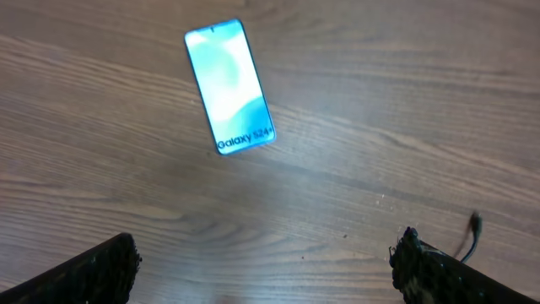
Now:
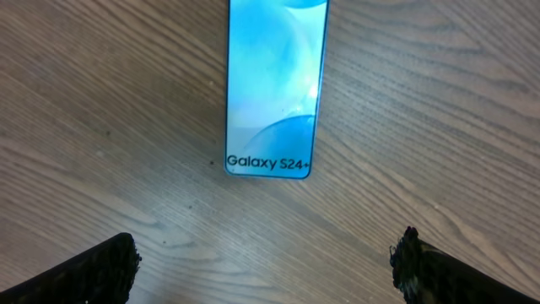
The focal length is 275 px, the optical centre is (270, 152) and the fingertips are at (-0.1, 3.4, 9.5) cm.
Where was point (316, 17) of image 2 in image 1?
[241, 41]
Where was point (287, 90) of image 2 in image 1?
[239, 87]
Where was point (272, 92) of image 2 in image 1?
[231, 91]
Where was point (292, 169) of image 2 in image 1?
[263, 136]
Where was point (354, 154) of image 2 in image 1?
[300, 113]
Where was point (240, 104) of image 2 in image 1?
[214, 106]
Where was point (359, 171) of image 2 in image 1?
[307, 124]
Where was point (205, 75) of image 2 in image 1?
[186, 98]
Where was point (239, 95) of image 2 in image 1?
[212, 102]
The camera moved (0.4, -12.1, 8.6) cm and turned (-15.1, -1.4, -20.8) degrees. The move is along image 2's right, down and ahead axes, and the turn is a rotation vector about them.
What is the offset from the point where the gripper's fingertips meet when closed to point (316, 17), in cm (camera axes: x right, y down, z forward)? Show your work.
Match in image 1: (241, 41)
Lens distortion: small
With the camera's turn undone = (241, 41) rotated by (15.1, 1.4, 20.8) degrees = (306, -57)
Disparity in y = -57 - 17 = -74 px
Pixels from centre = -57 - 152 = -209 px
Depth = (focal length · move down - pixels from centre · move ahead) / disparity = (275 · (-12.1) - (-209) · 8.6) / (-74) = (-3327.5 - (-1797.4)) / (-74) = -1530.1 / (-74) = 20.7 cm
Right of the camera = (x - centre x) · depth / focal length = (316 - 270) · 20.7 / 275 = 3.5 cm
Down from the camera = (y - centre y) · depth / focal length = (17 - 152) · 20.7 / 275 = -10.2 cm
Offset = (right, down, depth) - fingertips = (3.5, -10.2, 20.7) - (-0.1, 3.4, 9.5) = (3.6, -13.6, 11.2) cm
Is that point where the fingertips would close? no
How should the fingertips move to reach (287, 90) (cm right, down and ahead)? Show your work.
Match in image 1: (239, 87)
Lens distortion: small
With the camera's turn undone = (239, 87) rotated by (15.1, 1.4, 20.8) degrees = (284, -2)
Disparity in y = -2 - 90 = -92 px
Pixels from centre = -2 - 152 = -154 px
Depth = (focal length · move down - pixels from centre · move ahead) / disparity = (275 · (-12.1) - (-154) · 8.6) / (-92) = (-3327.5 - (-1324.4)) / (-92) = -2003.1 / (-92) = 21.8 cm
Right of the camera = (x - centre x) · depth / focal length = (287 - 270) · 21.8 / 275 = 1.3 cm
Down from the camera = (y - centre y) · depth / focal length = (90 - 152) · 21.8 / 275 = -4.9 cm
Offset = (right, down, depth) - fingertips = (1.3, -4.9, 21.8) - (-0.1, 3.4, 9.5) = (1.4, -8.3, 12.3) cm
Is that point where the fingertips would close? no
